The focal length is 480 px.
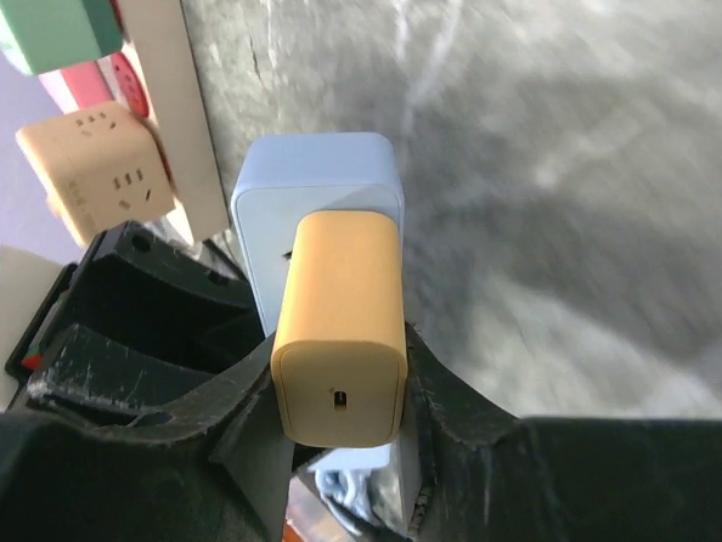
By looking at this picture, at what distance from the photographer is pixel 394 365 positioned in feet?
0.325

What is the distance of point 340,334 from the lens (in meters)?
0.096

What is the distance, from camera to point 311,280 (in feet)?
0.350

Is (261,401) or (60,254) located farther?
(60,254)

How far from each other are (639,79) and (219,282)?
15.9 cm

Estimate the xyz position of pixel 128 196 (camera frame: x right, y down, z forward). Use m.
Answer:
(-0.128, -0.041, 0.261)

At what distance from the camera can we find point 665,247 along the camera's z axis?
10.7cm

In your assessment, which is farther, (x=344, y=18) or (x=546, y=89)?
(x=344, y=18)

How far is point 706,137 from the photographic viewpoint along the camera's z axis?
0.091 meters

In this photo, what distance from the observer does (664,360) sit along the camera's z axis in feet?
0.400

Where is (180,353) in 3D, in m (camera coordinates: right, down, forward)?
(-0.074, 0.034, 0.196)

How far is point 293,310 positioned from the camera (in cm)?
10.2

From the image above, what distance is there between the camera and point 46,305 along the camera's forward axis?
0.165 m

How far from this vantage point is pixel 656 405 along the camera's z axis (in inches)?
5.15

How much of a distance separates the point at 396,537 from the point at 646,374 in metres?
0.126

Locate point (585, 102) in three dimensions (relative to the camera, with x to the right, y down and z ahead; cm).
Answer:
(5.0, -3.8, 10.6)

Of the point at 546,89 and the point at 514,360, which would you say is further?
the point at 514,360

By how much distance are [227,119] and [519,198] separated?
18.0 centimetres

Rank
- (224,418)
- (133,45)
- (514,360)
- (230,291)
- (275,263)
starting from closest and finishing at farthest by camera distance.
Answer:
(224,418) → (275,263) → (514,360) → (230,291) → (133,45)

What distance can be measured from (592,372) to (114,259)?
16.6 centimetres

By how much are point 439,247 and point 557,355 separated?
53 millimetres

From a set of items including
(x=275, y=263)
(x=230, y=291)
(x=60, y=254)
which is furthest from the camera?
(x=60, y=254)

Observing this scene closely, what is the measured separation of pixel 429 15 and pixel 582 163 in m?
0.056
